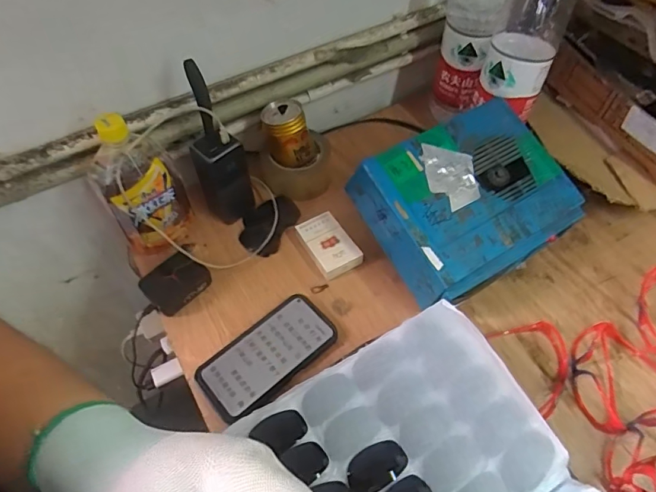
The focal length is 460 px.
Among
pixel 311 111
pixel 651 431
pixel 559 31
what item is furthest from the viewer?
pixel 311 111

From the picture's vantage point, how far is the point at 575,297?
61.0 centimetres

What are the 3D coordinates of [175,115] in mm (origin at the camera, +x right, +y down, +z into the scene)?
(-197, -169, 602)

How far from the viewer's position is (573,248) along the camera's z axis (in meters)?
0.649

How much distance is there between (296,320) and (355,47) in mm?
409

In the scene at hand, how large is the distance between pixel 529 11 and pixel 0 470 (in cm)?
70.6

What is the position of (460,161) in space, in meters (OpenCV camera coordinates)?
(0.164, -0.105, 0.575)

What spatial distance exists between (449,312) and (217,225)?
1.203 ft

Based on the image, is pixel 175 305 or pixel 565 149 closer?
pixel 175 305

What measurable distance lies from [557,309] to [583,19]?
15.46 inches

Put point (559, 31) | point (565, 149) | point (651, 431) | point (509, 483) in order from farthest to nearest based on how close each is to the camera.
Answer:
point (565, 149), point (559, 31), point (651, 431), point (509, 483)

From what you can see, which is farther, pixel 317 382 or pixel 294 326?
pixel 294 326

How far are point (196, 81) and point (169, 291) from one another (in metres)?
0.265

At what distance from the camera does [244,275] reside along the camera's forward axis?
0.621 m

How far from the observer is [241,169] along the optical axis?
2.037 ft

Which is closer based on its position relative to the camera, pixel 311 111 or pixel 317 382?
pixel 317 382

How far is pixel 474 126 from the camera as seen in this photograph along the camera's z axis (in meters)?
0.591

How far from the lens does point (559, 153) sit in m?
0.688

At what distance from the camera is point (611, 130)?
676 millimetres

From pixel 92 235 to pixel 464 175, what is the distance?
552 millimetres

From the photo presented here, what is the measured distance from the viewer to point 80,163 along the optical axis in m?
0.569

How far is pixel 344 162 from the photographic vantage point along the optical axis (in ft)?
2.506

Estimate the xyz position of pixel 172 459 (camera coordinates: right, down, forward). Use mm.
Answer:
(-74, 101, 220)
